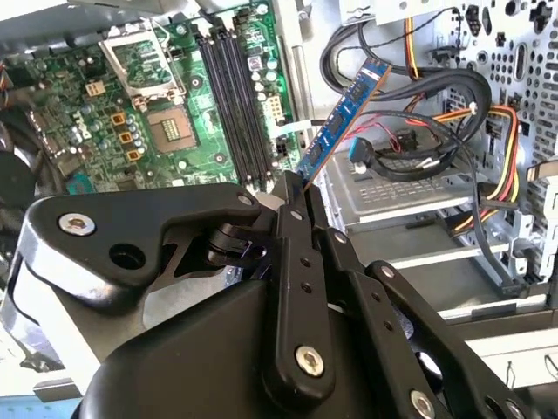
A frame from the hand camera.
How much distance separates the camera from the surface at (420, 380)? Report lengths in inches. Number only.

2.9

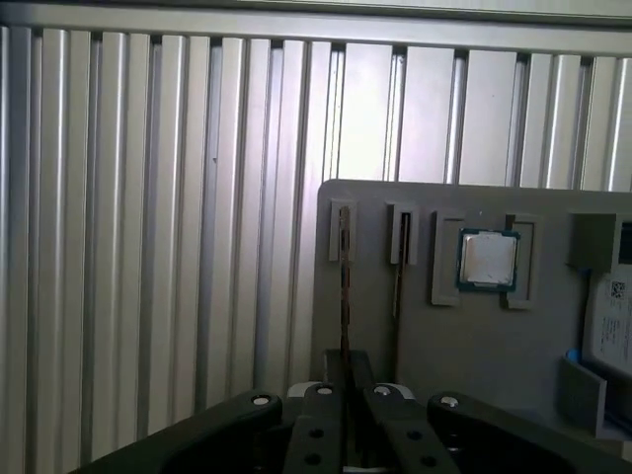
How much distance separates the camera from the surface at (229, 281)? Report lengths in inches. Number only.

10.2

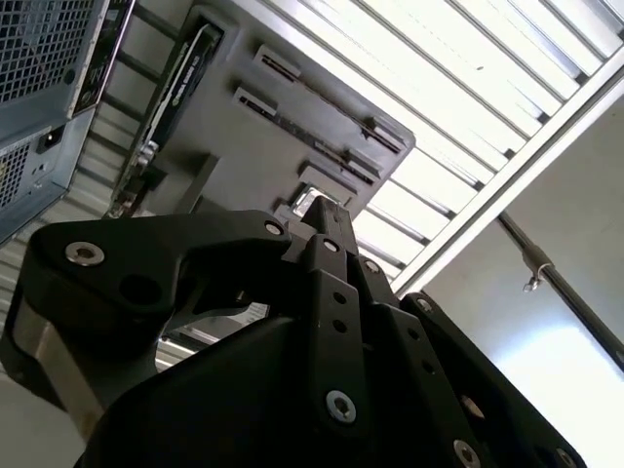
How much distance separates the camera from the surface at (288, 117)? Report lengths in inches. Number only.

13.1

